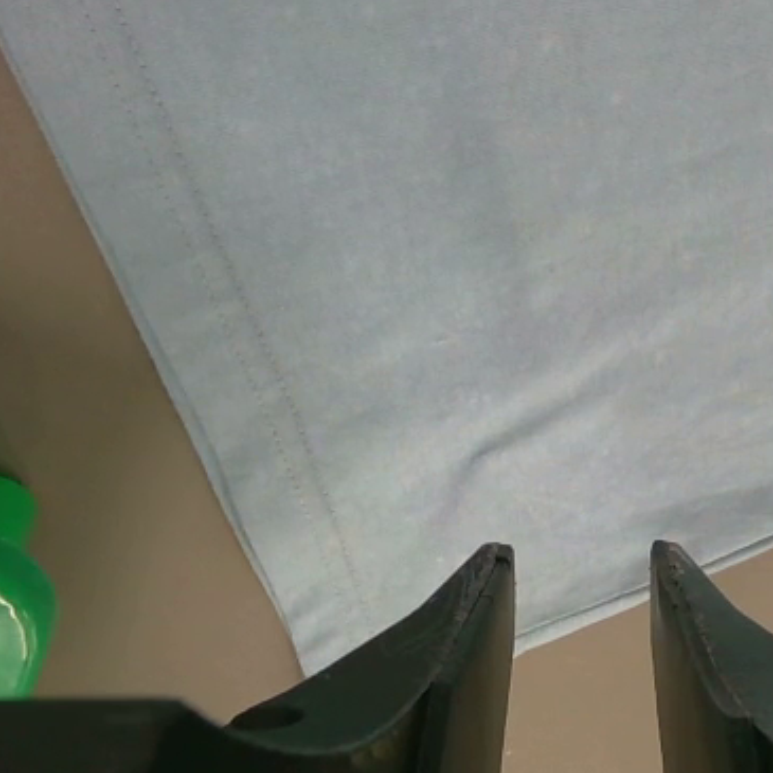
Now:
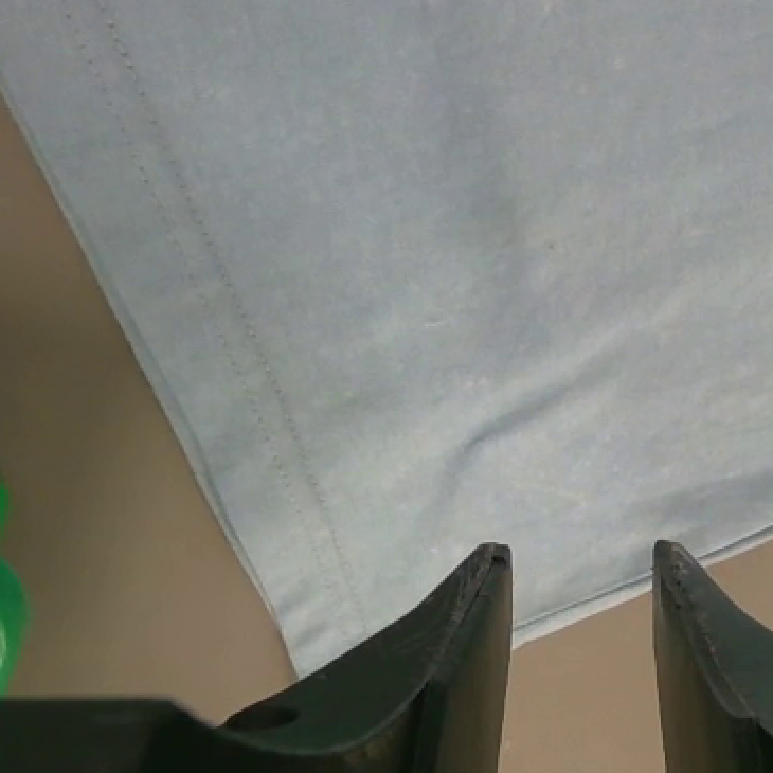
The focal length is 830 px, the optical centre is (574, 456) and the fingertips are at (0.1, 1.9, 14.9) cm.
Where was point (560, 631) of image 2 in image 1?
[560, 639]
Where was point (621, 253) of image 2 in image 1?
[618, 276]
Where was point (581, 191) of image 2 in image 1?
[579, 218]
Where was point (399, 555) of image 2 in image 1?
[405, 564]
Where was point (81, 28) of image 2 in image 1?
[115, 69]
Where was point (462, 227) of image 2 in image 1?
[467, 252]
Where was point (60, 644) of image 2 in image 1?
[86, 642]
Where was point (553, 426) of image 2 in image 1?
[553, 441]
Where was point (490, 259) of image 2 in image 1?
[493, 282]
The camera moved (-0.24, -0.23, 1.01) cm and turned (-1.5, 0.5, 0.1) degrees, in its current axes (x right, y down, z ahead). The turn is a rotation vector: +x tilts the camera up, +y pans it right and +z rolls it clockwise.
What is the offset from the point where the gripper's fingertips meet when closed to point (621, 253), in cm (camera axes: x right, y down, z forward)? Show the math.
Same point in image 1: (618, 276)
Lens distortion: small, but the shift is too small to rely on once the turn is undone
Depth by eye ≈ 21.4 cm
Right of the camera = (x − centre x) × depth / focal length = (621 − 574) × 21.4 / 830 = 1.2 cm
Down from the camera = (y − centre y) × depth / focal length = (253 − 456) × 21.4 / 830 = -5.2 cm
Offset = (right, down, depth) − fingertips = (1.2, -5.2, 21.4) − (0.1, 1.9, 14.9) = (1.1, -7.1, 6.5) cm
Between the fingers? no
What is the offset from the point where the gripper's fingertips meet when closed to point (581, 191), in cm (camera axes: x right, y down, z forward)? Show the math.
Same point in image 1: (579, 218)
Lens distortion: small
Corrected for the turn = (579, 218) rotated by (1.5, -0.5, -0.1) degrees = (571, 194)
Parallax in x = 571 − 581 = -10 px
Pixels from centre = 571 − 574 = -3 px
Depth = (focal length × move right − pixels from centre × move ahead) / parallax = (830 × (-0.24) − (-3) × 1.01) / (-10) = (-199.2 − (-3.03)) / (-10) = -196.17 / (-10) = 19.6 cm
Right of the camera = (x − centre x) × depth / focal length = (581 − 574) × 19.6 / 830 = 0.2 cm
Down from the camera = (y − centre y) × depth / focal length = (191 − 456) × 19.6 / 830 = -6.3 cm
Offset = (right, down, depth) − fingertips = (0.2, -6.3, 19.6) − (0.1, 1.9, 14.9) = (0.1, -8.2, 4.7) cm
Between the fingers? no
